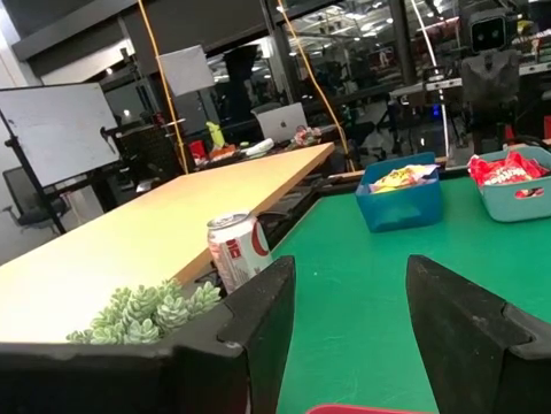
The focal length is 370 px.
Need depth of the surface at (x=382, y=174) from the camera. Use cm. Around 68 centimetres
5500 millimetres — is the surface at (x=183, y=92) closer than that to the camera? Yes
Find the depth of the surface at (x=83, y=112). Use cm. Around 222 centimetres
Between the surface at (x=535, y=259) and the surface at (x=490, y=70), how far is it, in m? Around 0.25 metres
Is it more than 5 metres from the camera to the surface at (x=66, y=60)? No
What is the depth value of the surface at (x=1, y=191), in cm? Around 314 centimetres
